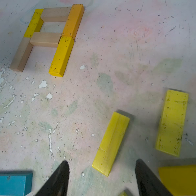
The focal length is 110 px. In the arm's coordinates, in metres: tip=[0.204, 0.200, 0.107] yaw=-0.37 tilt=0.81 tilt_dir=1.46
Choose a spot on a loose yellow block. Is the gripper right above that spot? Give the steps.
Loose yellow block: pixel (110, 144)
Where the gripper would land: (113, 153)
Gap right in the picture ≈ -0.004 m
Gap up in the picture ≈ 0.012 m
Picture right, in the arm's axes = (cos(yaw), sin(yaw)) = (cos(-0.37), sin(-0.37)) = (0.932, -0.362)
Picture up, in the arm's axes = (-sin(yaw), cos(yaw)) = (0.362, 0.932)
Move = gap right * picture right + gap up * picture up = -0.004 * (0.932, -0.362) + 0.012 * (0.362, 0.932) = (0.001, 0.013) m
Goal = tip + move = (0.204, 0.200) + (0.001, 0.013) = (0.205, 0.213) m
Distance to move = sqrt(0.001^2 + 0.013^2) = 0.013 m
Lined up (within 0.02 m)? 0.013 < 0.02, so yes
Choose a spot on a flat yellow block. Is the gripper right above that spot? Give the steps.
Flat yellow block: pixel (171, 122)
Where the gripper would land: (113, 153)
Gap right in the picture ≈ 0.088 m
Gap up in the picture ≈ 0.043 m
Picture right, in the arm's axes = (cos(yaw), sin(yaw)) = (cos(-0.37), sin(-0.37)) = (0.932, -0.362)
Picture up, in the arm's axes = (-sin(yaw), cos(yaw)) = (0.362, 0.932)
Move = gap right * picture right + gap up * picture up = 0.088 * (0.932, -0.362) + 0.043 * (0.362, 0.932) = (0.098, 0.008) m
Goal = tip + move = (0.204, 0.200) + (0.098, 0.008) = (0.302, 0.208) m
Distance to move = sqrt(0.098^2 + 0.008^2) = 0.098 m
Lined up (within 0.02 m)? 0.098 >= 0.02, so no
